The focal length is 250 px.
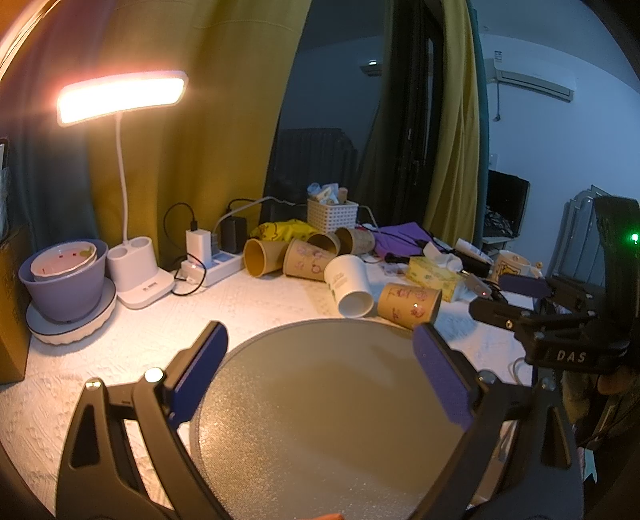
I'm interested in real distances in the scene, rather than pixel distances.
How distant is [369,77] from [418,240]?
0.918 metres

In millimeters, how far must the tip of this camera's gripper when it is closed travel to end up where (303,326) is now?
203

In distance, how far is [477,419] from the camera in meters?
0.049

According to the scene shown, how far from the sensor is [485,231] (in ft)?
4.077

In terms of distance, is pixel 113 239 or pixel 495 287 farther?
pixel 495 287

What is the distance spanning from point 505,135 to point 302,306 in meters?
2.211

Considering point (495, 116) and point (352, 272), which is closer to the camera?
point (352, 272)

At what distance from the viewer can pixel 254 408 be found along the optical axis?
0.637 ft

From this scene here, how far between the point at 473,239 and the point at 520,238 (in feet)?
3.163

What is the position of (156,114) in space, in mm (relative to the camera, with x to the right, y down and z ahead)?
(-247, -221, 266)

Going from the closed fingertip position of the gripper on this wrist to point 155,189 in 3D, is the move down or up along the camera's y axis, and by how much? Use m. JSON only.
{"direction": "up", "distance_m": 0.149}

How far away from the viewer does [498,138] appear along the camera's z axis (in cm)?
146.3

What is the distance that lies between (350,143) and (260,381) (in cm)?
104.8

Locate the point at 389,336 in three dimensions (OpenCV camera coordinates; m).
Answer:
(0.099, 0.107, 0.317)

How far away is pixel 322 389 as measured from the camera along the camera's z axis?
22.7cm

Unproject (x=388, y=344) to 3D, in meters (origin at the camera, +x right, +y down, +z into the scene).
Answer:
(0.094, 0.113, 0.303)

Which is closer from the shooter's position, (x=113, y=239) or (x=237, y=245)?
(x=113, y=239)

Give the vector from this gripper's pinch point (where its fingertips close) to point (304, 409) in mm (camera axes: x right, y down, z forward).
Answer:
(-12, 108, 70)

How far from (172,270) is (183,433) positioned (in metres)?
0.322

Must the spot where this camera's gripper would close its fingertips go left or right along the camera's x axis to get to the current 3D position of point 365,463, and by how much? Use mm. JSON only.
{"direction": "right", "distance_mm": 40}

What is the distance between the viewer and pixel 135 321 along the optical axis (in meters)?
0.268

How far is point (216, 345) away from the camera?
3.77 inches

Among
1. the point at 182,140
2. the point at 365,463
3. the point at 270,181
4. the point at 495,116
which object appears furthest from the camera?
the point at 495,116

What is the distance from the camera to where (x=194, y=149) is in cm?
36.6

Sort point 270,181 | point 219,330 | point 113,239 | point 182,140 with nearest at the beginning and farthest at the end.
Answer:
point 219,330
point 113,239
point 182,140
point 270,181

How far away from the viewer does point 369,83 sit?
984 mm

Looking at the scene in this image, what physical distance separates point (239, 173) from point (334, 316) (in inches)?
12.49
